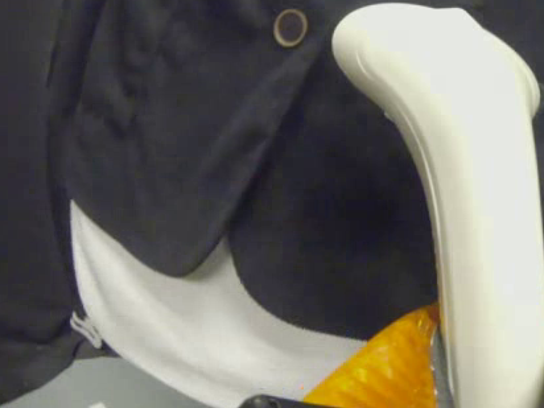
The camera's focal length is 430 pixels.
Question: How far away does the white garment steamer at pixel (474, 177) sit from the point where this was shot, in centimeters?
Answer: ~10.6 centimeters

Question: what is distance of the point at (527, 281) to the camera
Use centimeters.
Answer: ~9.8 centimeters

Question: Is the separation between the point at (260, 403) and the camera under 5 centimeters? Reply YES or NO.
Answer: NO

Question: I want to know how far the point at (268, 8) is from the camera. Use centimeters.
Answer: ~22.8 centimeters

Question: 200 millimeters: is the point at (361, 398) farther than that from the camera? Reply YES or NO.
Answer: NO

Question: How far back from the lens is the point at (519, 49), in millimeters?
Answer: ~186 millimeters

